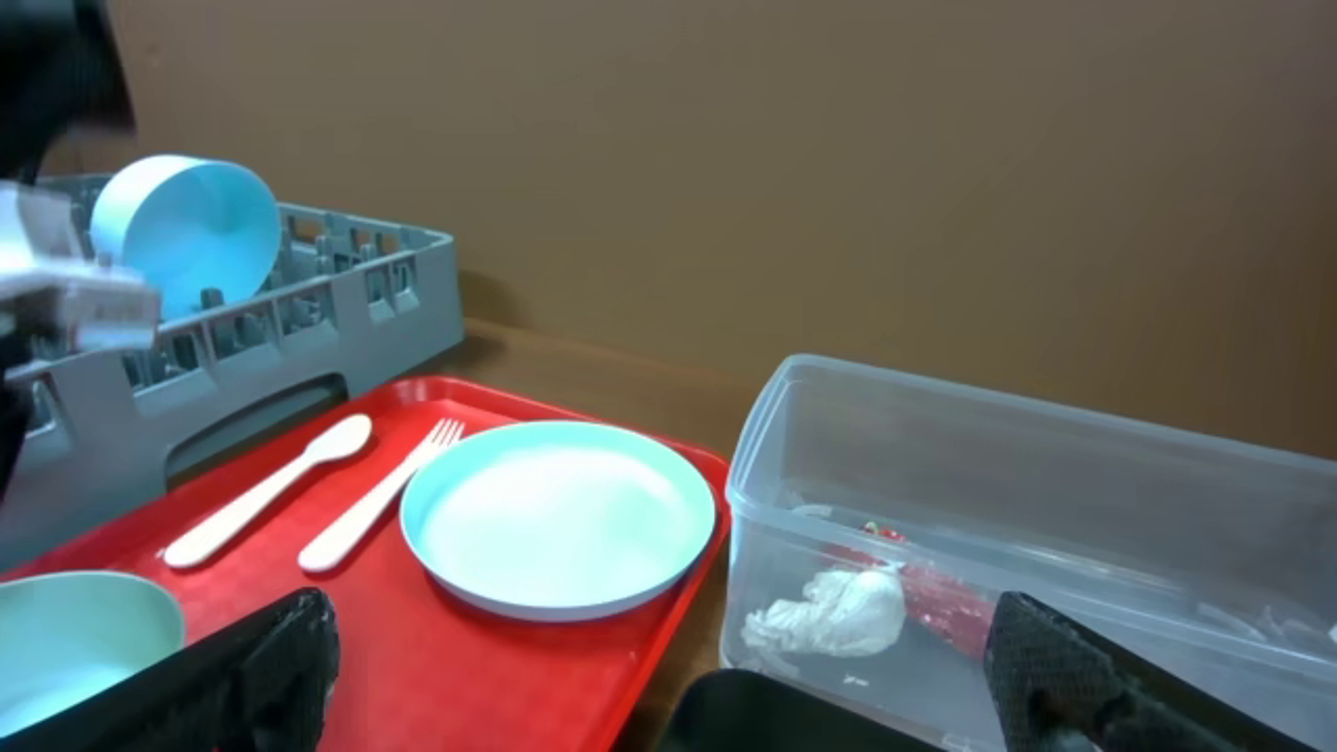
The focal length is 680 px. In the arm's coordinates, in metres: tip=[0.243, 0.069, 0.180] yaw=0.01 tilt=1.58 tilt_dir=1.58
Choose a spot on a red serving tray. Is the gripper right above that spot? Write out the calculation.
Red serving tray: pixel (462, 679)
Going straight down, the gripper lands: below the image
Error right in the image ≈ -0.074 m
Error up in the image ≈ 0.148 m
Image right, in the arm's axes = (cos(yaw), sin(yaw)) = (cos(0.01), sin(0.01)) = (1.000, 0.010)
Image up, in the arm's axes = (-sin(yaw), cos(yaw)) = (-0.010, 1.000)
Move = error right * image right + error up * image up = -0.074 * (1.000, 0.010) + 0.148 * (-0.010, 1.000) = (-0.075, 0.147) m
Target = tip + move = (0.243, 0.069) + (-0.075, 0.147) = (0.168, 0.216) m
Length of the move = sqrt((-0.075)^2 + 0.147^2) = 0.165 m
Lined up (within 0.02 m)? 0.165 >= 0.02, so no
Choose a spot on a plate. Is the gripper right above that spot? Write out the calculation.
Plate: pixel (558, 510)
Going straight down, the gripper lands: below the image
Error right in the image ≈ -0.049 m
Error up in the image ≈ 0.277 m
Image right, in the arm's axes = (cos(yaw), sin(yaw)) = (cos(0.01), sin(0.01)) = (1.000, 0.010)
Image up, in the arm's axes = (-sin(yaw), cos(yaw)) = (-0.010, 1.000)
Move = error right * image right + error up * image up = -0.049 * (1.000, 0.010) + 0.277 * (-0.010, 1.000) = (-0.052, 0.277) m
Target = tip + move = (0.243, 0.069) + (-0.052, 0.277) = (0.191, 0.346) m
Length of the move = sqrt((-0.052)^2 + 0.277^2) = 0.282 m
Lined up (within 0.02 m)? 0.282 >= 0.02, so no
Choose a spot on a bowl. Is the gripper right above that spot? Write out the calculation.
Bowl: pixel (90, 623)
Going straight down, the gripper lands: below the image
Error right in the image ≈ -0.238 m
Error up in the image ≈ 0.151 m
Image right, in the arm's axes = (cos(yaw), sin(yaw)) = (cos(0.01), sin(0.01)) = (1.000, 0.010)
Image up, in the arm's axes = (-sin(yaw), cos(yaw)) = (-0.010, 1.000)
Move = error right * image right + error up * image up = -0.238 * (1.000, 0.010) + 0.151 * (-0.010, 1.000) = (-0.240, 0.149) m
Target = tip + move = (0.243, 0.069) + (-0.240, 0.149) = (0.003, 0.218) m
Length of the move = sqrt((-0.240)^2 + 0.149^2) = 0.282 m
Lined up (within 0.02 m)? 0.282 >= 0.02, so no
